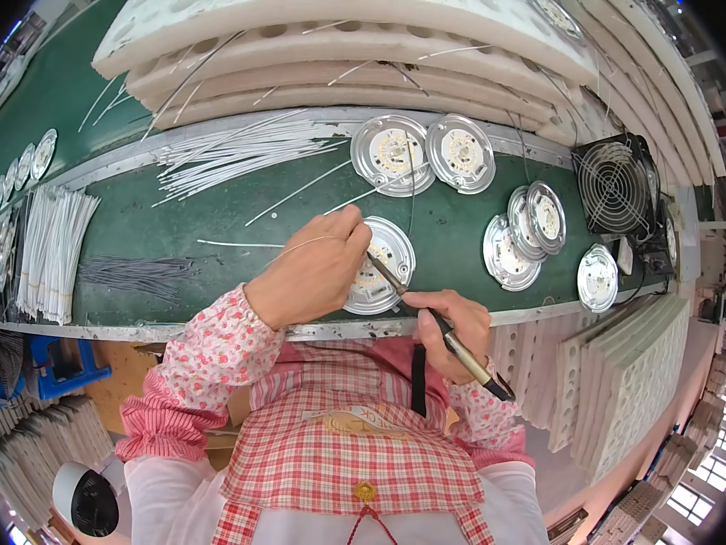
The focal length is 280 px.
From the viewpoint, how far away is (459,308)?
23.4 cm

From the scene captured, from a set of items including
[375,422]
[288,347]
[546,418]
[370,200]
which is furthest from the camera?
[546,418]

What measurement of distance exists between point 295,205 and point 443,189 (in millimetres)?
178

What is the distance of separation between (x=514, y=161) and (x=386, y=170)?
20.3 cm

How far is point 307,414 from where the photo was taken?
0.270 metres

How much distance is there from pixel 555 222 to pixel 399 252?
0.259 meters

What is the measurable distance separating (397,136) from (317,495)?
370 mm

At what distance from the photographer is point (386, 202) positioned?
31.5cm

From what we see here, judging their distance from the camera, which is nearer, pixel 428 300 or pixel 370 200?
pixel 428 300

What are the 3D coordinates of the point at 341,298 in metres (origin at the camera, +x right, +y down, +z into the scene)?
(-0.020, 0.024, 0.263)

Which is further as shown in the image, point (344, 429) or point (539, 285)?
point (539, 285)

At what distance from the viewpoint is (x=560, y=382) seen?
0.546m

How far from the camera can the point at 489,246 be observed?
1.087 ft

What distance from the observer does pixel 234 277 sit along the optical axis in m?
0.294

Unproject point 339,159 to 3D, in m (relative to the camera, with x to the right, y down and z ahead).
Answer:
(-0.026, -0.131, 0.304)

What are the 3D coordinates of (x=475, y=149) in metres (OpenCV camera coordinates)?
(0.149, -0.163, 0.321)

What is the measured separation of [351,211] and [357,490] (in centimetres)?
24.7

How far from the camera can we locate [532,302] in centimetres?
35.5

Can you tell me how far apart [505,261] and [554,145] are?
23.7cm

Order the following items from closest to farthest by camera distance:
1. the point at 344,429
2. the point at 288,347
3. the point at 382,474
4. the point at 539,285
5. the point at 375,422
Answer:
the point at 382,474, the point at 344,429, the point at 375,422, the point at 539,285, the point at 288,347

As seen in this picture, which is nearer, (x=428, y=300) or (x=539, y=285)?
(x=428, y=300)

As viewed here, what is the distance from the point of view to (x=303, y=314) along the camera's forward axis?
24.6 centimetres

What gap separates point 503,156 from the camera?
13.23 inches
